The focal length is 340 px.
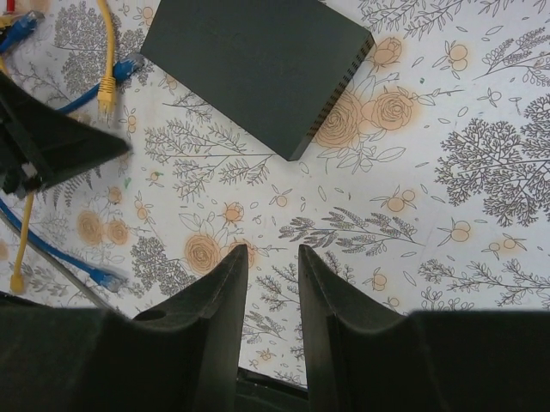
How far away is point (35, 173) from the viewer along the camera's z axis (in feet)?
0.869

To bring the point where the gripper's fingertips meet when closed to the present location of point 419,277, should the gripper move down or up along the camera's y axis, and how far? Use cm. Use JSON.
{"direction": "down", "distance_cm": 3.1}

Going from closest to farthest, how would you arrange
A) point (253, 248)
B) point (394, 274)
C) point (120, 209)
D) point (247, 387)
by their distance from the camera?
point (394, 274) → point (253, 248) → point (247, 387) → point (120, 209)

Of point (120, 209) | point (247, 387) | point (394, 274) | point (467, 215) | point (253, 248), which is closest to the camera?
point (467, 215)

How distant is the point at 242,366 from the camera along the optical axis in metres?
0.322

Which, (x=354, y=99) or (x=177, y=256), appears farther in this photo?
(x=177, y=256)

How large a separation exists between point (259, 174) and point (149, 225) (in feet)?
0.432

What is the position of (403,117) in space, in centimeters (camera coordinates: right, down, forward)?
(8.9, -6.5, 23.4)

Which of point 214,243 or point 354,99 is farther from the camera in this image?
point 214,243

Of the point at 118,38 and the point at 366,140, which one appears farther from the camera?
the point at 118,38

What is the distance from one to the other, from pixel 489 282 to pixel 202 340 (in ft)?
0.775

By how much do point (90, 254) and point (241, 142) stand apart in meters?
0.228

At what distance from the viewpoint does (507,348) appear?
0.032 meters

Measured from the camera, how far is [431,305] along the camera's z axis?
24.8 cm

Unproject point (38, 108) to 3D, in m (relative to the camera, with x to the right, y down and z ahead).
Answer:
(-0.190, -0.081, 0.267)

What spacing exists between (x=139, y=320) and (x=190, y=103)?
261 mm

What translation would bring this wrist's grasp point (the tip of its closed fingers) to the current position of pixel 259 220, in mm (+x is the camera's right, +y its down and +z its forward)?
(-12, -10, 140)

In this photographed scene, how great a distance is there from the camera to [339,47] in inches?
8.61

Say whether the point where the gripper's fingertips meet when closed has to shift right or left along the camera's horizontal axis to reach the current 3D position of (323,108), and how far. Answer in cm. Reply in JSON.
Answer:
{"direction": "right", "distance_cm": 3.5}

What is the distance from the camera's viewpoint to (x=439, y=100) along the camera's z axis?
8.83 inches

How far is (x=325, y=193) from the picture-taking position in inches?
10.40

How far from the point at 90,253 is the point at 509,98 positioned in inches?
16.11

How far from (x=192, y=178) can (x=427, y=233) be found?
0.201 m

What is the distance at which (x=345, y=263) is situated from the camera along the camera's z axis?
0.267 meters

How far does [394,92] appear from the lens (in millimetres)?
233

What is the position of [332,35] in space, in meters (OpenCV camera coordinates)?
(0.037, -0.114, 0.219)

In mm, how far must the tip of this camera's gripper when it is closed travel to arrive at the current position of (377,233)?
131
